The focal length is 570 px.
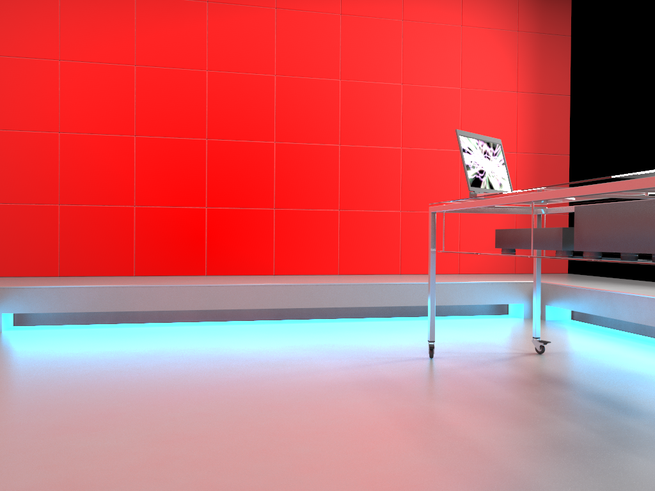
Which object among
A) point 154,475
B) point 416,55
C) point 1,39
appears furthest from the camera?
point 416,55

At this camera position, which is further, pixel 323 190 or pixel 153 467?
pixel 323 190

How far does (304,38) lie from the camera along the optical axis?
4.29 meters

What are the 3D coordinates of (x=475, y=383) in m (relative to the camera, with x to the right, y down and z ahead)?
(0.55, 0.51, 2.09)

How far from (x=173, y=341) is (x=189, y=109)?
1924mm

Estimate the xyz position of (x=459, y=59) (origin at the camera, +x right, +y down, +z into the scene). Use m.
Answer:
(1.06, -1.49, 4.56)

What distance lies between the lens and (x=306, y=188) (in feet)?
14.1

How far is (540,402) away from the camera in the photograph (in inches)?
72.9

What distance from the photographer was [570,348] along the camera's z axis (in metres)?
2.79

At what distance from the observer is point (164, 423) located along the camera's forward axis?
1612 mm

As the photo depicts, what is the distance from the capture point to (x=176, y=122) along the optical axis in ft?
13.4

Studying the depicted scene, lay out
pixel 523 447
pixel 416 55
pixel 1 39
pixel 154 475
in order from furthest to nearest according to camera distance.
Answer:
pixel 416 55
pixel 1 39
pixel 523 447
pixel 154 475

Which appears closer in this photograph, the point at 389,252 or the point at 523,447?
the point at 523,447

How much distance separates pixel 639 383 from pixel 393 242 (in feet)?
8.18

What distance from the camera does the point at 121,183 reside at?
4.02 metres

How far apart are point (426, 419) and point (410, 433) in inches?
5.5

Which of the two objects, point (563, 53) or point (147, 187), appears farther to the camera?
point (563, 53)

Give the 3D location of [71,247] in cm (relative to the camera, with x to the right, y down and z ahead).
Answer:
(-178, 1, 396)

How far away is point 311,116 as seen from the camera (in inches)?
170

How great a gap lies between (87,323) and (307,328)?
133 centimetres

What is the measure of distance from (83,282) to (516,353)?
8.34ft

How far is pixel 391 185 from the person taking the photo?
14.6 feet

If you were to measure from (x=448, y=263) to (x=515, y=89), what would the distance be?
5.06 ft
